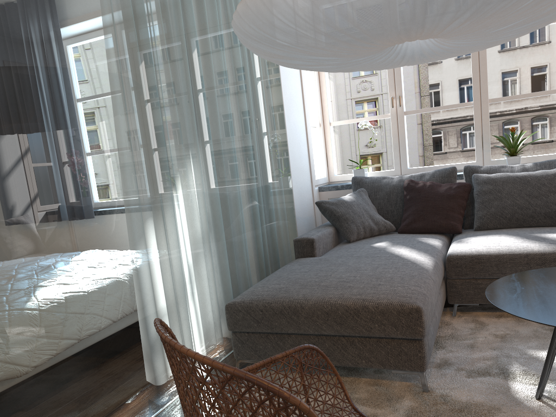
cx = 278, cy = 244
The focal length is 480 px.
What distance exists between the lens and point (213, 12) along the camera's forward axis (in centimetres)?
278

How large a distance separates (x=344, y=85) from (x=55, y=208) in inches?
2486

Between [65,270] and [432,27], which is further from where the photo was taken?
[65,270]

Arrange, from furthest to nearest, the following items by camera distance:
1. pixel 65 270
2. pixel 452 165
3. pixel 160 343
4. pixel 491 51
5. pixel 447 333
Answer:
1. pixel 491 51
2. pixel 452 165
3. pixel 447 333
4. pixel 160 343
5. pixel 65 270

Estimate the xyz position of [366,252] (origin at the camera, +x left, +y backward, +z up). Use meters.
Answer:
(-0.56, -3.05, -0.05)

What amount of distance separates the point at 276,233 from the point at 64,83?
194cm

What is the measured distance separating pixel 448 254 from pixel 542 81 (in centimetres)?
5629

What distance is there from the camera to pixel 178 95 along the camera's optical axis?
8.00 ft

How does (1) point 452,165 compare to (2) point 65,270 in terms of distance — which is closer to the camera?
(2) point 65,270

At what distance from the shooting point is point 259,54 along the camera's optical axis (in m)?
2.08

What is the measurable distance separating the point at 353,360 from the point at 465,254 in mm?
1118

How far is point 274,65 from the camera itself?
3.56 metres

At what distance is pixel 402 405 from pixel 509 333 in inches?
38.2

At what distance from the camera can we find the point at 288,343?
2.31m

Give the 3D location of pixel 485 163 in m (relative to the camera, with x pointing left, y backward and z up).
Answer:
(-1.76, -4.08, 0.69)

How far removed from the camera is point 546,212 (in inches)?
125

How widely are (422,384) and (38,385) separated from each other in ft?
5.00

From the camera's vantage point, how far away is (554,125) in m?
49.7

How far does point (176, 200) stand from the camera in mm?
2384

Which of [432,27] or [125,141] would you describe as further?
[125,141]

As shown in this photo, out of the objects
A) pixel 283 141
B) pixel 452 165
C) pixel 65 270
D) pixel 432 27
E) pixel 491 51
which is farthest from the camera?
pixel 491 51

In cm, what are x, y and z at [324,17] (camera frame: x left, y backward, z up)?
(-15, -156, 74)

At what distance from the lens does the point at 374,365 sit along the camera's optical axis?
7.07 ft
